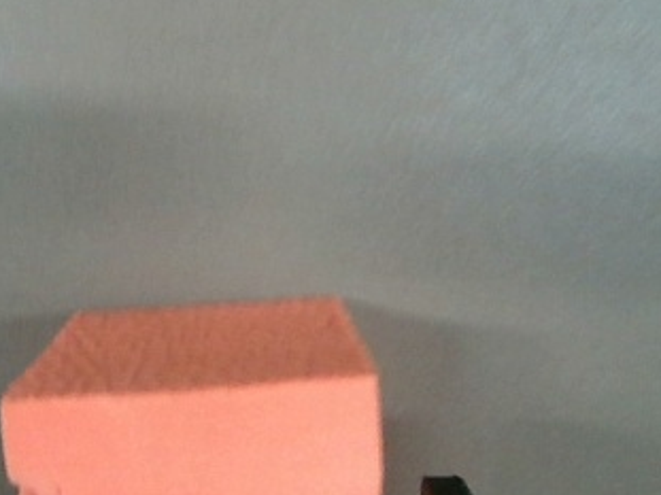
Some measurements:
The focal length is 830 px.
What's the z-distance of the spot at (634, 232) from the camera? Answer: The spot at (634, 232) has a depth from the camera of 19.0 cm.
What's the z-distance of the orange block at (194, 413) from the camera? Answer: The orange block at (194, 413) has a depth from the camera of 12.9 cm.
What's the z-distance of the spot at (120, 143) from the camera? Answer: The spot at (120, 143) has a depth from the camera of 17.7 cm.
